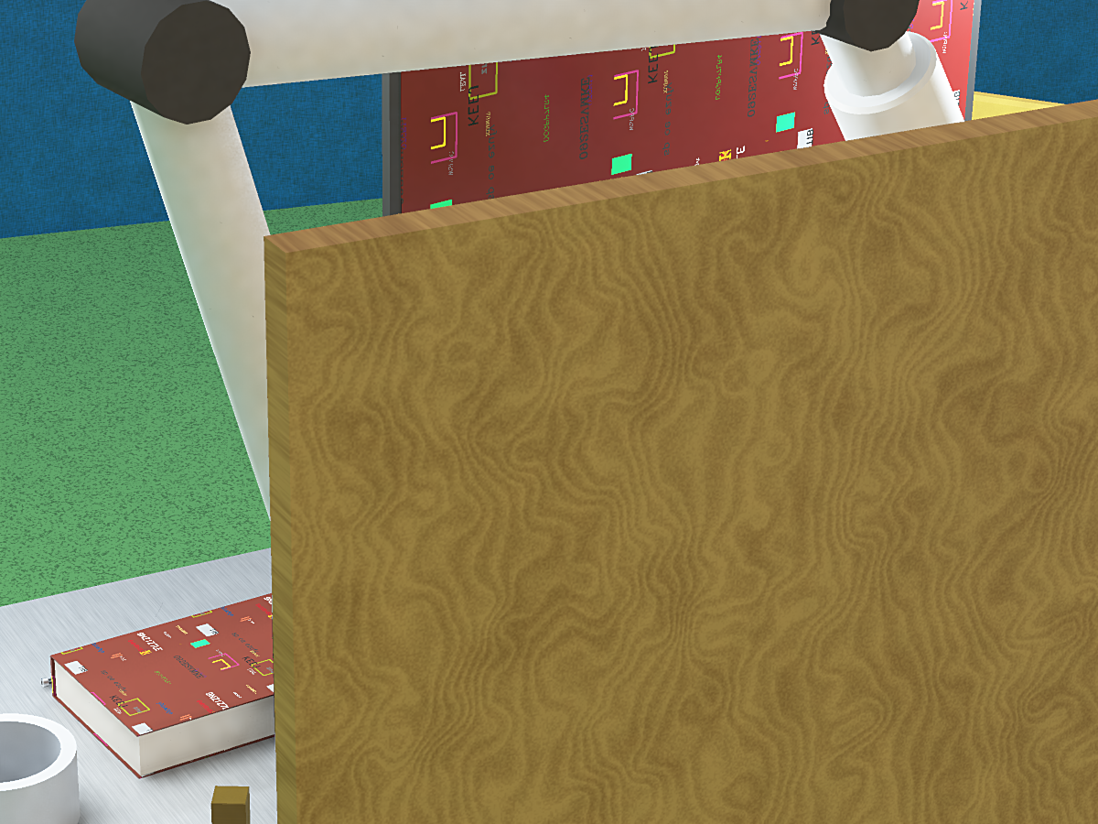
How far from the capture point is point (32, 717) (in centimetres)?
180.5

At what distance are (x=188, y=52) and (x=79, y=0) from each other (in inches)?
141.93

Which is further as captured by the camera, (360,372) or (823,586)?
(823,586)

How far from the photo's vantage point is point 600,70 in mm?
1917

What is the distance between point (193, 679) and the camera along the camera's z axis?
6.188 ft

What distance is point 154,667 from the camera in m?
1.900

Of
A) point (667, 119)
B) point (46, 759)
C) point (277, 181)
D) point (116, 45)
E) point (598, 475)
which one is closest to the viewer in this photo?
point (598, 475)

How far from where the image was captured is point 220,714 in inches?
72.94

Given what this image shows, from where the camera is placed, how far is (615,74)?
192.7 centimetres

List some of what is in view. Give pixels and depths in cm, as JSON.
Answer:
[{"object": "book", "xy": [175, 687], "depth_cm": 187.7}]

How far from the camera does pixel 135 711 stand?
1846 millimetres

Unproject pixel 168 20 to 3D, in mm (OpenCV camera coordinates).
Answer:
(-191, -196, 1420)

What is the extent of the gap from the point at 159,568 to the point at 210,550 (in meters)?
0.085

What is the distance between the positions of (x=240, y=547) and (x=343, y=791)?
2818 mm

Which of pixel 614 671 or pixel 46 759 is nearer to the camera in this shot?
pixel 614 671

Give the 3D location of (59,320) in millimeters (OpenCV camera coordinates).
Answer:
(-812, -151, 4701)

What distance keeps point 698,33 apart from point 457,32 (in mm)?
175

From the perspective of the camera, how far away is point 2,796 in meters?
1.725
